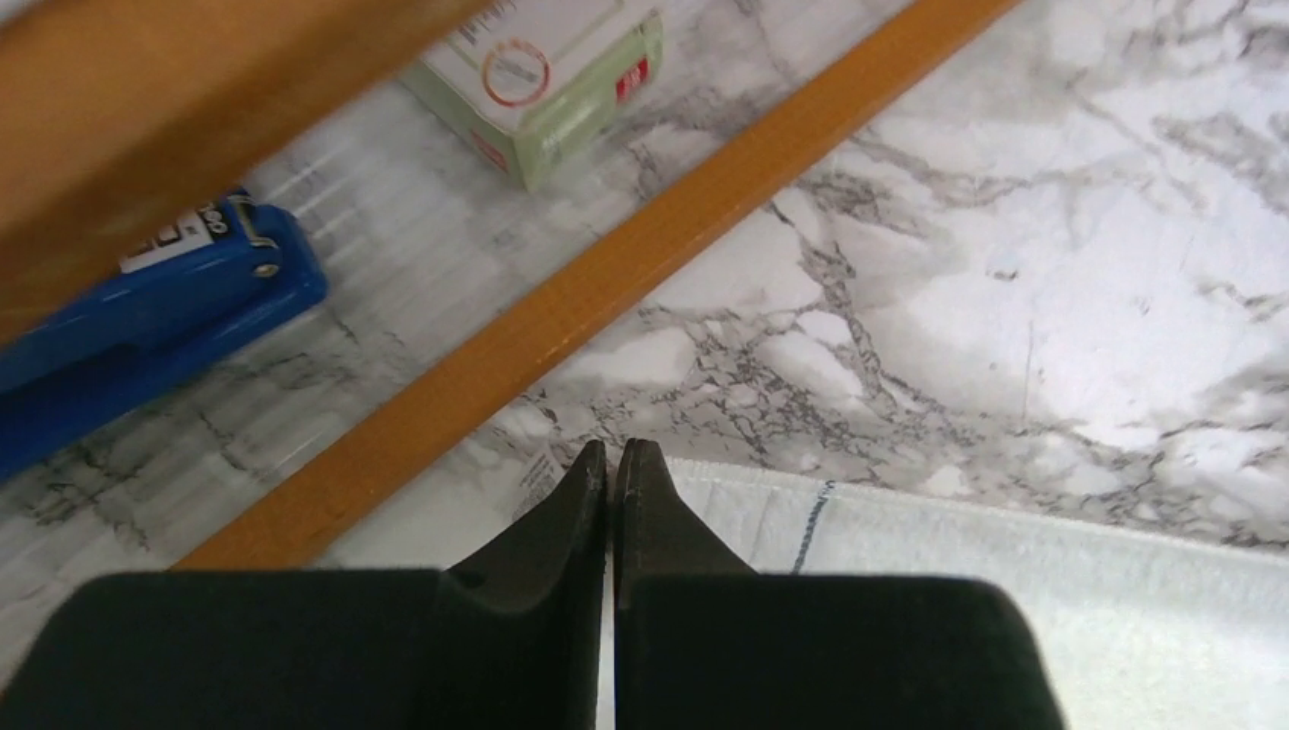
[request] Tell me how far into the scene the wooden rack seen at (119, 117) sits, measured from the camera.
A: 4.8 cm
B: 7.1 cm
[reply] A
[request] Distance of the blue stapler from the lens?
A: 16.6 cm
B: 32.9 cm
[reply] A
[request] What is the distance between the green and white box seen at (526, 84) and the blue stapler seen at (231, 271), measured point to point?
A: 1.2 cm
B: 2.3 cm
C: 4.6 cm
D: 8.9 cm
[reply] D
